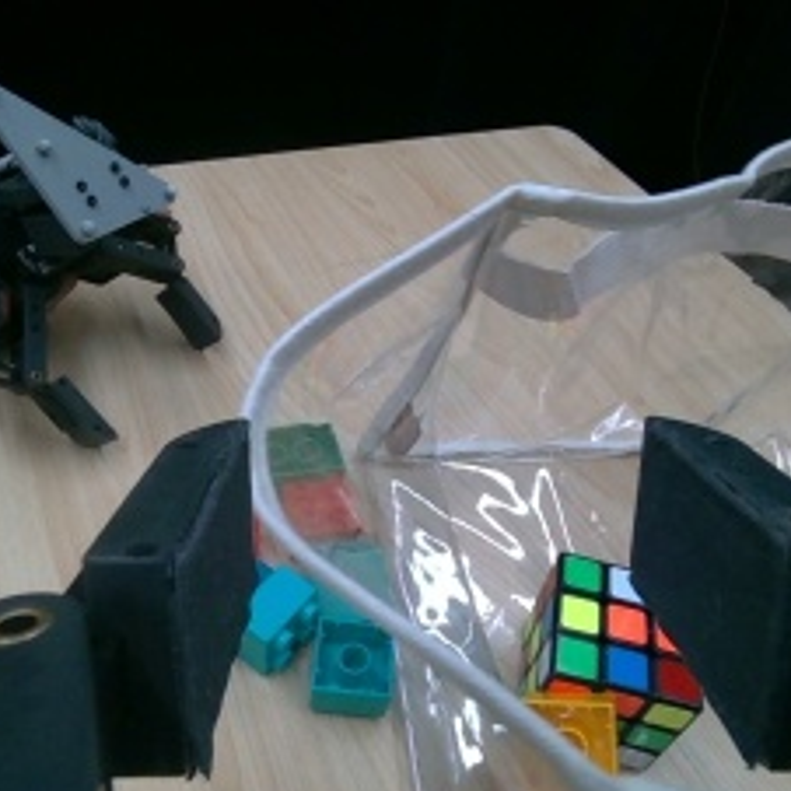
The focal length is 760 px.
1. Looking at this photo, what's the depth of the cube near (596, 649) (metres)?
about 0.280 m
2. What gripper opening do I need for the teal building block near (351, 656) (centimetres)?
about 3.2 cm
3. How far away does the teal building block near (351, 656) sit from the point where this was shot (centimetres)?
about 30.7 cm
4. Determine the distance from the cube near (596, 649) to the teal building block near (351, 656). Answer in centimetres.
about 9.6 cm
